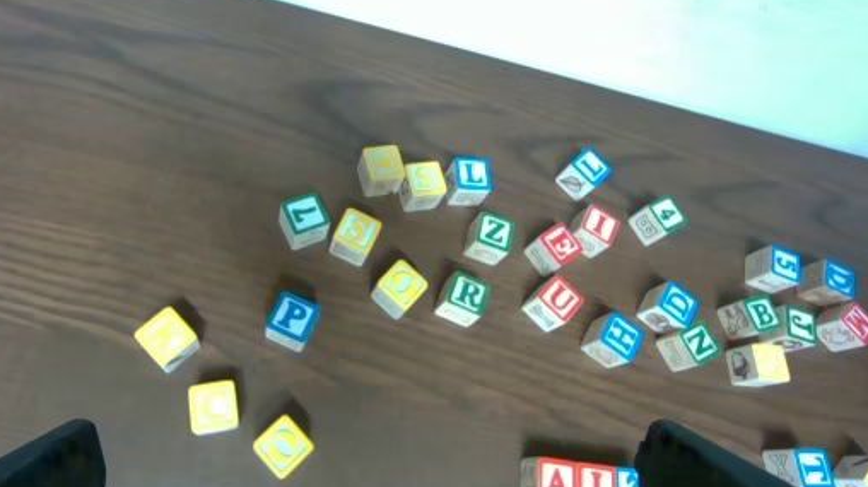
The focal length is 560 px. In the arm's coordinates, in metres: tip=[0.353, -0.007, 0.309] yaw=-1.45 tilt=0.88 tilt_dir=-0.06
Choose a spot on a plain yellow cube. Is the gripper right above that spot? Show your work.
Plain yellow cube: at (212, 398)
Where the gripper would land: (268, 483)
Offset right in the picture: about -0.041 m
Offset up in the picture: about 0.050 m
Picture right, in the arm's axes = (cos(yaw), sin(yaw)) = (cos(-1.45), sin(-1.45)) = (0.121, -0.993)
Picture up, in the arm's axes = (-sin(yaw), cos(yaw)) = (0.993, 0.121)
Move = offset right * picture right + offset up * picture up = -0.041 * (0.121, -0.993) + 0.050 * (0.993, 0.121) = (0.045, 0.047) m
New position = tip + move = (0.353, -0.007) + (0.045, 0.047) = (0.398, 0.040) m
Length of the move = sqrt(0.045^2 + 0.047^2) = 0.065 m
Lined up (within 0.02 m)? 0.065 >= 0.02, so no
